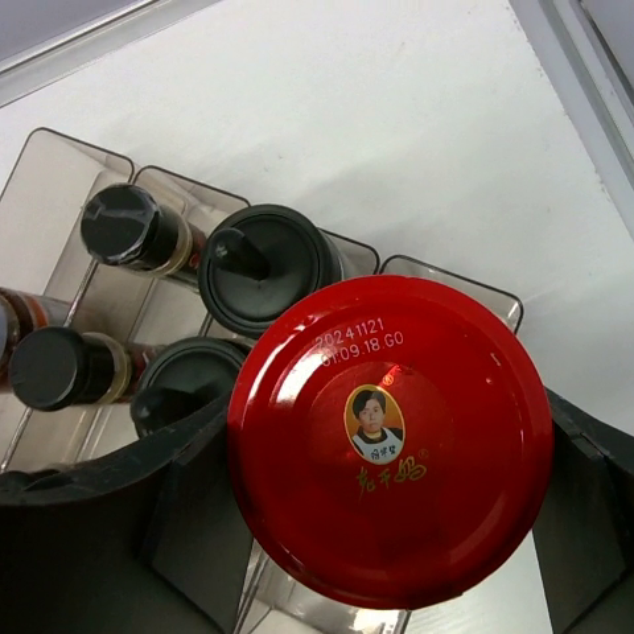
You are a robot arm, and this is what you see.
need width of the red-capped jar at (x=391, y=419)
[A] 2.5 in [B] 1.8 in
[A] 2.5 in
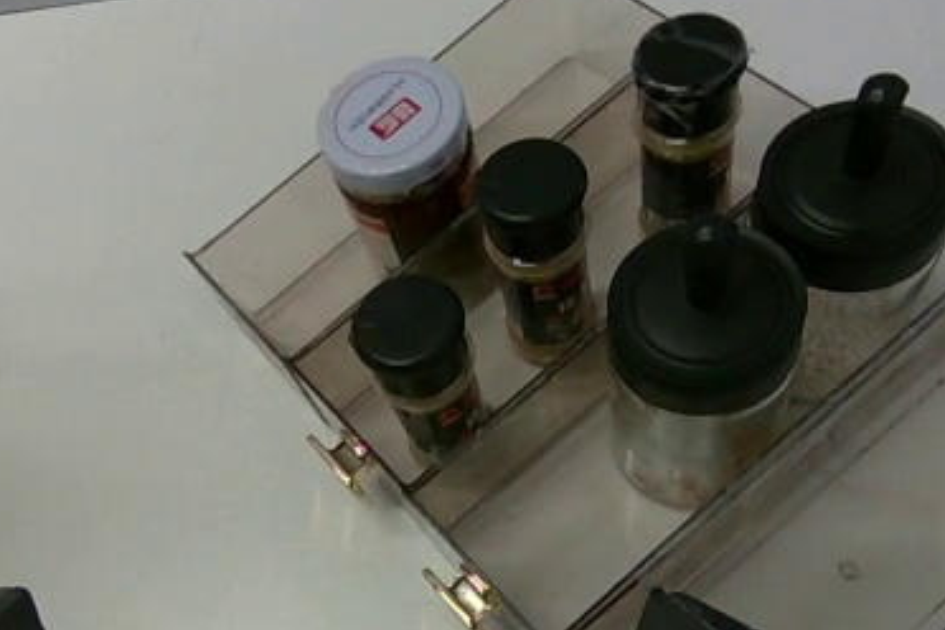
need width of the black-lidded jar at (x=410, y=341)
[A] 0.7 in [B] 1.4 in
[B] 1.4 in
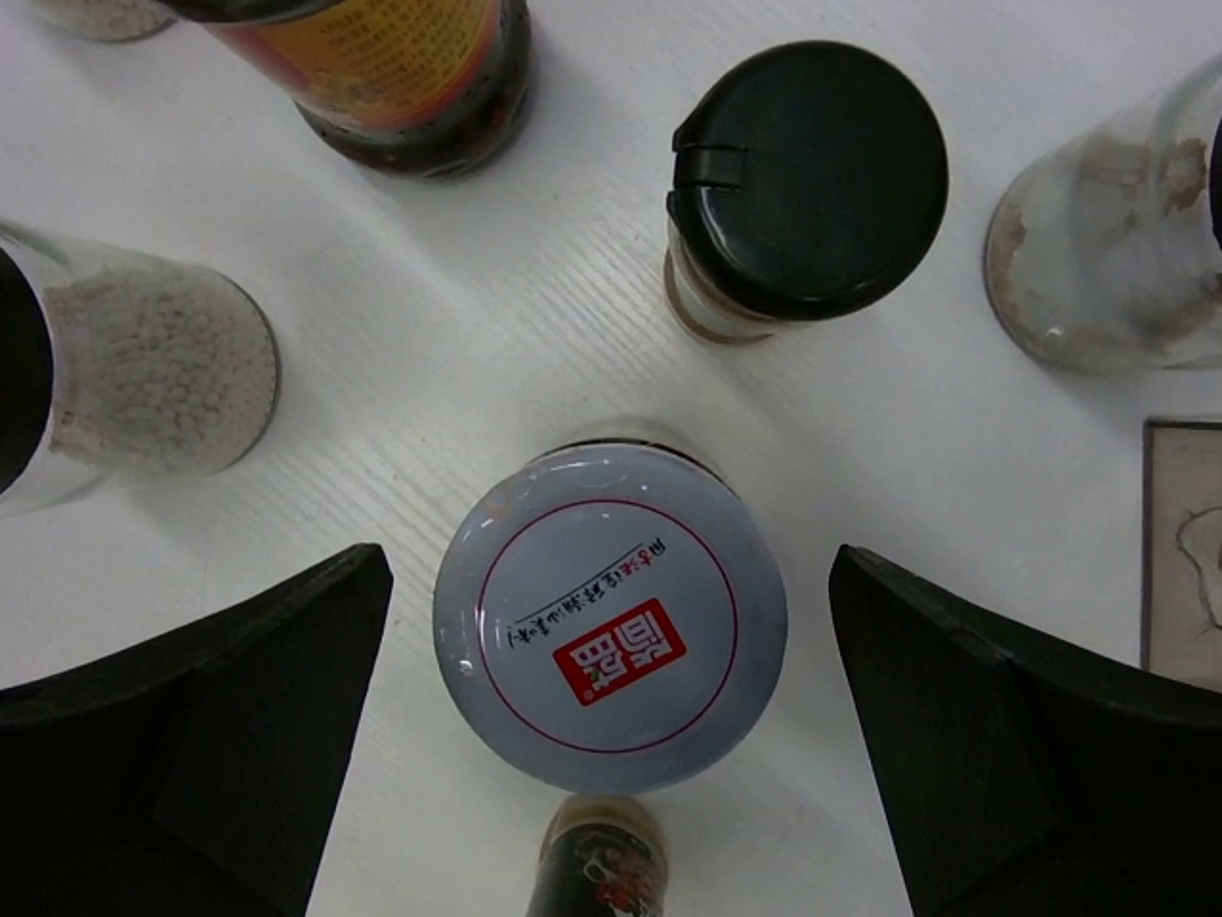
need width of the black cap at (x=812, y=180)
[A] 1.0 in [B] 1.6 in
[B] 1.6 in
